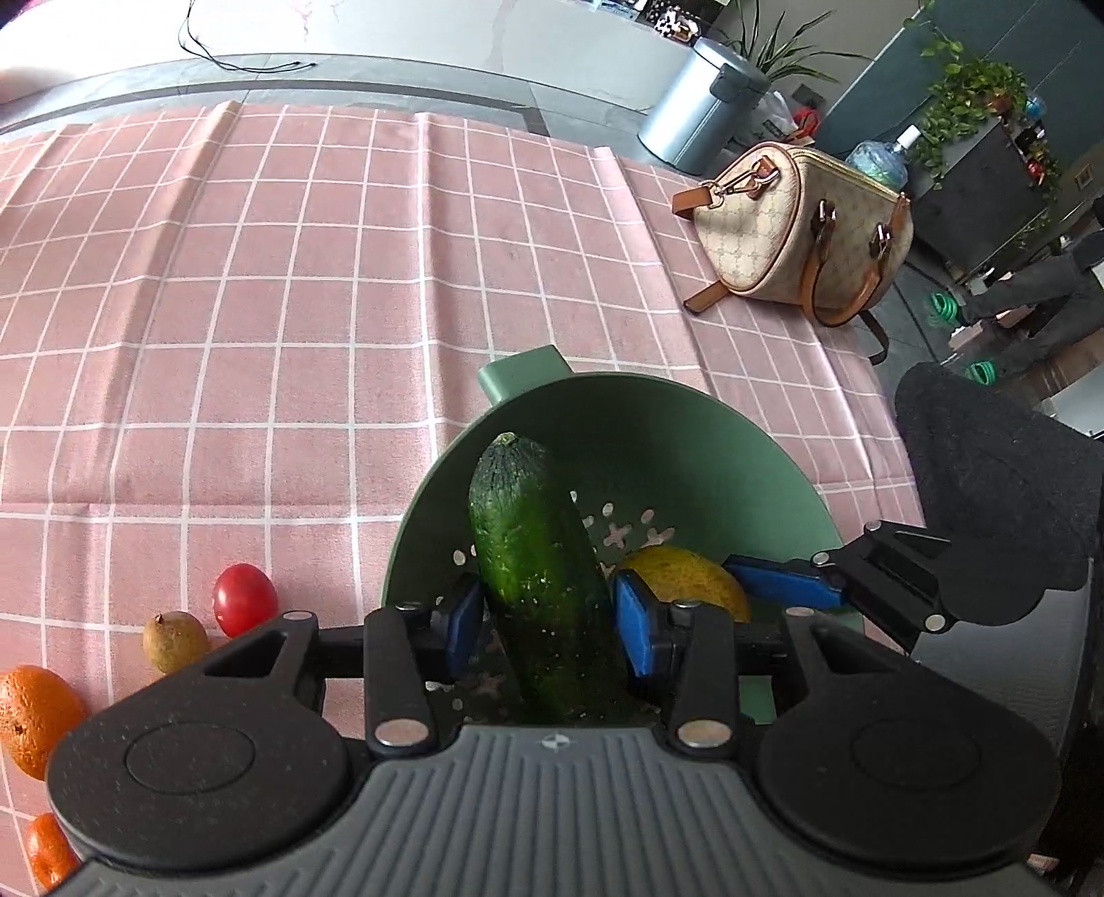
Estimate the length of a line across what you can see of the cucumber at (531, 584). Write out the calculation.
Physical span: about 3.1 cm
Edges: (490, 597), (598, 565)
Span in pixels = sqrt((598 - 490)^2 + (597 - 565)^2) = 113 px
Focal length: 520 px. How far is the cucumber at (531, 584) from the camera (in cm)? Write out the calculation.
Distance = focal length * physical span / span in pixels = 520 * 3.1 / 113 = 14.3 cm
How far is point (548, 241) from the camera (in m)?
0.335
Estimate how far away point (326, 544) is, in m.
0.201
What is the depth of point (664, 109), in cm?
123.5
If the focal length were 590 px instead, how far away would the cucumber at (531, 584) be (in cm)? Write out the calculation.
Distance = focal length * physical span / span in pixels = 590 * 3.1 / 113 = 16.2 cm
